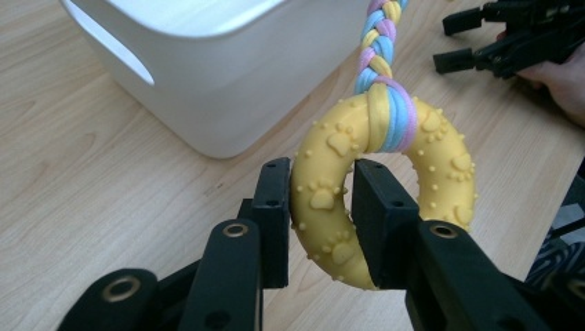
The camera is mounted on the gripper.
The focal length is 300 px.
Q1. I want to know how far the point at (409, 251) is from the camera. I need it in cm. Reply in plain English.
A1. The range from the camera to the point at (409, 251) is 7.6 cm.

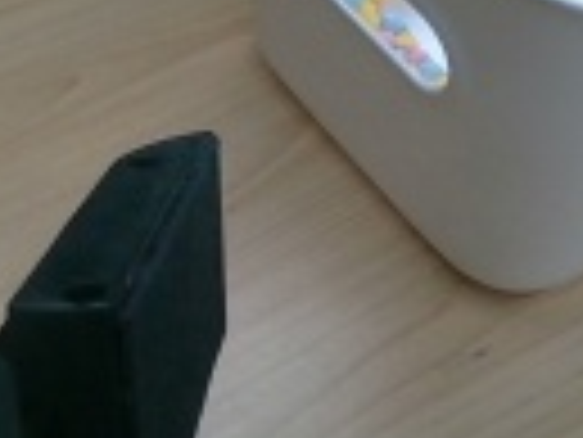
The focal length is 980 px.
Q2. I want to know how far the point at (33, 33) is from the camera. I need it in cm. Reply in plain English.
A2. The range from the camera to the point at (33, 33) is 40.2 cm.

